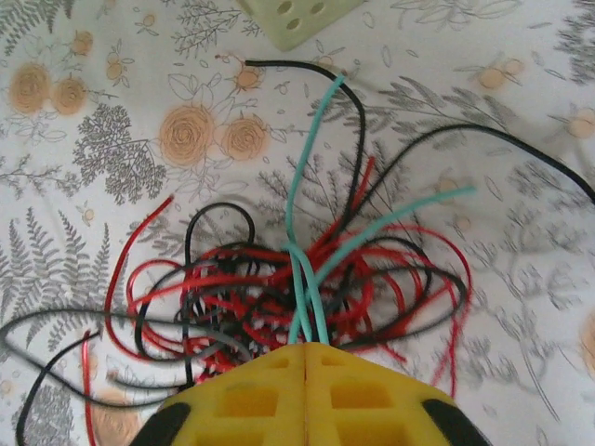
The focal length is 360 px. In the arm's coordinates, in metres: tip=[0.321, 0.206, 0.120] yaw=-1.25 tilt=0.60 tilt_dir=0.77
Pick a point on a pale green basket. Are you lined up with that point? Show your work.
Pale green basket: pixel (290, 22)
Where the gripper would land if lowered straight down: (353, 312)
Offset right in the picture ~ -0.035 m
Offset up in the picture ~ 0.167 m
Picture right, in the arm's axes = (cos(yaw), sin(yaw)) = (cos(-1.25), sin(-1.25)) = (0.315, -0.949)
Picture up, in the arm's axes = (-sin(yaw), cos(yaw)) = (0.949, 0.315)
Move = offset right * picture right + offset up * picture up = -0.035 * (0.315, -0.949) + 0.167 * (0.949, 0.315) = (0.147, 0.086) m
New position = tip + move = (0.321, 0.206) + (0.147, 0.086) = (0.468, 0.292) m
Length of the move = sqrt(0.147**2 + 0.086**2) = 0.170 m
Lined up (within 0.02 m)? 0.170 >= 0.02, so no
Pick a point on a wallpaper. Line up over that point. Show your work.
Wallpaper: pixel (133, 102)
Where the gripper would land if lowered straight down: (353, 312)
Offset right in the picture ~ -0.149 m
Offset up in the picture ~ 0.134 m
Picture right, in the arm's axes = (cos(yaw), sin(yaw)) = (cos(-1.25), sin(-1.25)) = (0.315, -0.949)
Picture up, in the arm's axes = (-sin(yaw), cos(yaw)) = (0.949, 0.315)
Move = offset right * picture right + offset up * picture up = -0.149 * (0.315, -0.949) + 0.134 * (0.949, 0.315) = (0.080, 0.184) m
New position = tip + move = (0.321, 0.206) + (0.080, 0.184) = (0.401, 0.390) m
Length of the move = sqrt(0.080**2 + 0.184**2) = 0.201 m
Lined up to begin with (within 0.02 m)? 0.201 >= 0.02, so no
